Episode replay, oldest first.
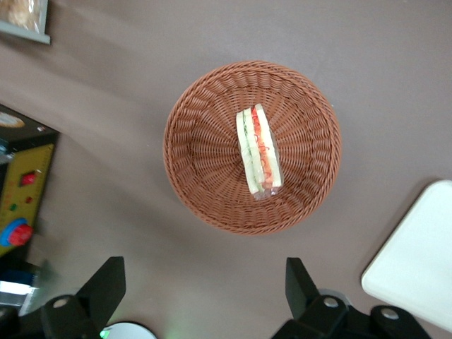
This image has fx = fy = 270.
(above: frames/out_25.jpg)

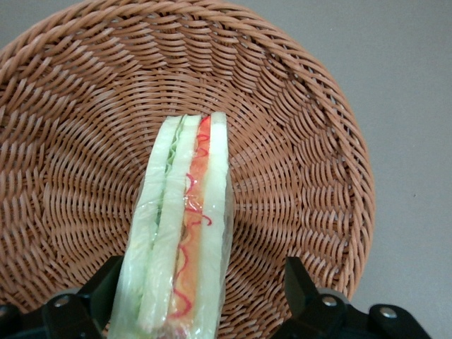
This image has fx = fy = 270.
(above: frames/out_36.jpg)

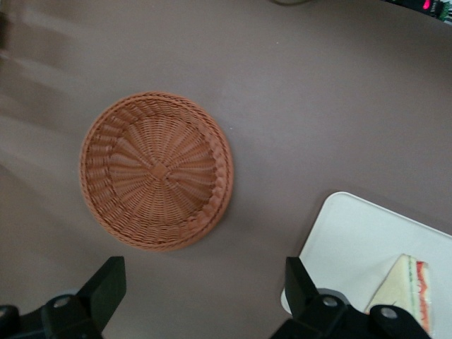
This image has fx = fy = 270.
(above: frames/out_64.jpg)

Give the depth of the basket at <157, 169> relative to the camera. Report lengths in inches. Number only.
21.3

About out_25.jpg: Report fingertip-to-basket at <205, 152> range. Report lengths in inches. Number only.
13.9

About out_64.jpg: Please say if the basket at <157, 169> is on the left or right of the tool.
left

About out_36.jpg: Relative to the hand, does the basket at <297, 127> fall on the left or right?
right

